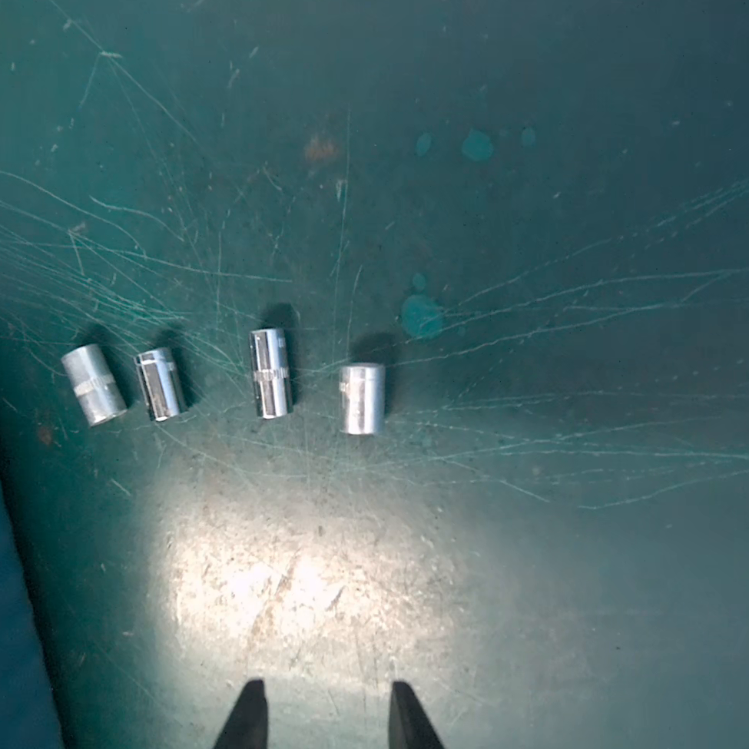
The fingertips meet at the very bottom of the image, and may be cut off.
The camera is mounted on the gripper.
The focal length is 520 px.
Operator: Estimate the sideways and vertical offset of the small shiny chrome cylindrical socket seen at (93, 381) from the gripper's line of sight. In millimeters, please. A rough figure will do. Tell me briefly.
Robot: Move 73mm to the left and 28mm up.
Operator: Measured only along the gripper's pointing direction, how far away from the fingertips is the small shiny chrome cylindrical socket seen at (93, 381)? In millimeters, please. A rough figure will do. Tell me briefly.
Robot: About 96mm.
